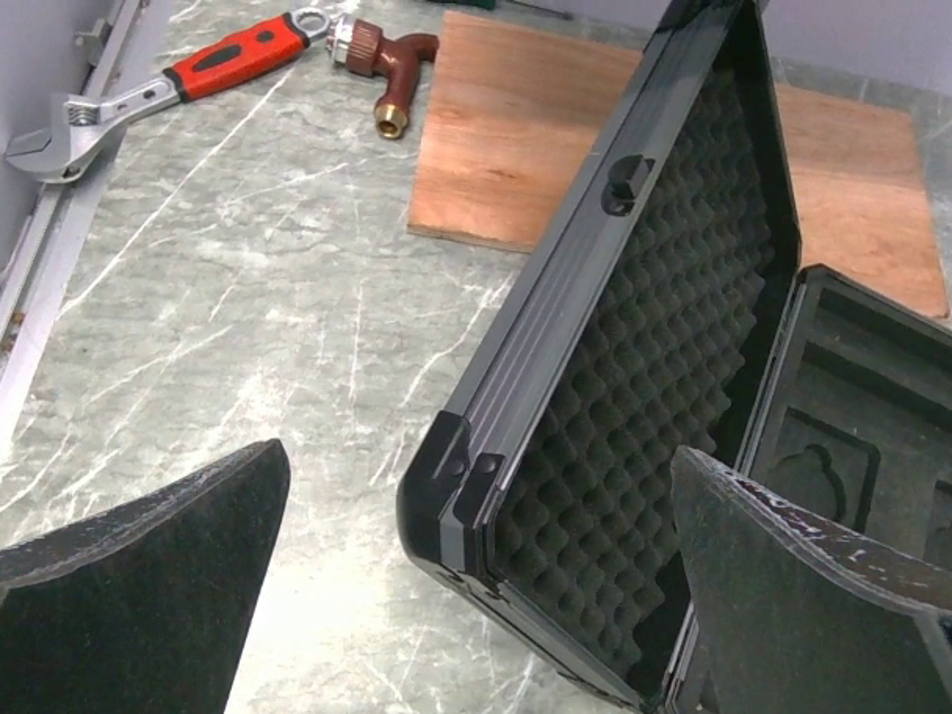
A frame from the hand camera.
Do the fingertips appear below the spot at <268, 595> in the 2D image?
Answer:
No.
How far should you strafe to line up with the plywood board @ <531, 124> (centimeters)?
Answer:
2.4cm right.
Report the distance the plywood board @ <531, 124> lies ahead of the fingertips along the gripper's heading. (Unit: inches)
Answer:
16.4in.
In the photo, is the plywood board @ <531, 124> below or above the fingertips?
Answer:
Above.
